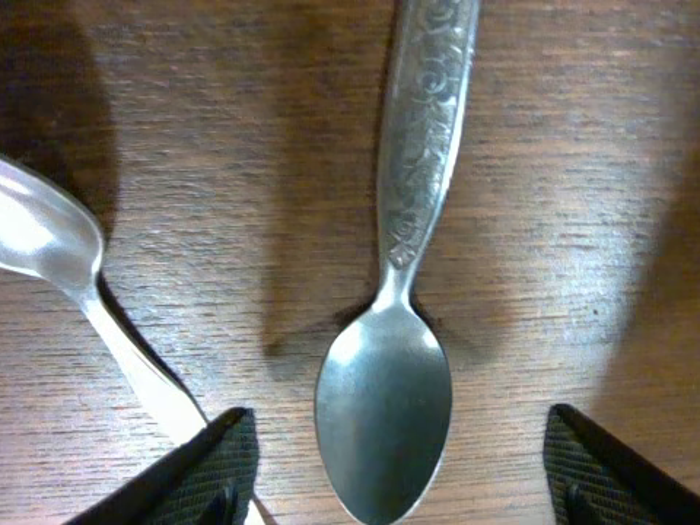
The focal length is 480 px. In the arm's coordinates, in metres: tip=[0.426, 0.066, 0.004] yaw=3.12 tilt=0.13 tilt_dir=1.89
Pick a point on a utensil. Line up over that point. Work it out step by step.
Utensil: at (384, 379)
Going straight down, the gripper lands at: (398, 419)
Gap right in the picture ≈ -0.003 m
Gap up in the picture ≈ 0.008 m
Picture right, in the arm's axes = (cos(yaw), sin(yaw)) = (cos(3.12), sin(3.12)) = (-1.000, 0.022)
Picture up, in the arm's axes = (-sin(yaw), cos(yaw)) = (-0.022, -1.000)
Move = gap right × picture right + gap up × picture up = -0.003 × (-1.000, 0.022) + 0.008 × (-0.022, -1.000) = (0.003, -0.008) m
New position = tip + move = (0.426, 0.066) + (0.003, -0.008) = (0.429, 0.058) m
Distance to move = √(0.003² + (-0.008)²) = 0.009 m
Already lined up (within 0.02 m)? 0.009 < 0.02, so yes
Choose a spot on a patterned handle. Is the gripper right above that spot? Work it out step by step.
Patterned handle: at (433, 53)
Going straight down, the gripper lands at: (398, 419)
Gap right in the picture ≈ 0.006 m
Gap up in the picture ≈ 0.068 m
Picture right, in the arm's axes = (cos(yaw), sin(yaw)) = (cos(3.12), sin(3.12)) = (-1.000, 0.022)
Picture up, in the arm's axes = (-sin(yaw), cos(yaw)) = (-0.022, -1.000)
Move = gap right × picture right + gap up × picture up = 0.006 × (-1.000, 0.022) + 0.068 × (-0.022, -1.000) = (-0.007, -0.068) m
New position = tip + move = (0.426, 0.066) + (-0.007, -0.068) = (0.419, -0.002) m
Distance to move = √((-0.007)² + (-0.068)²) = 0.068 m
Lined up (within 0.02 m)? 0.068 ≥ 0.02, so no
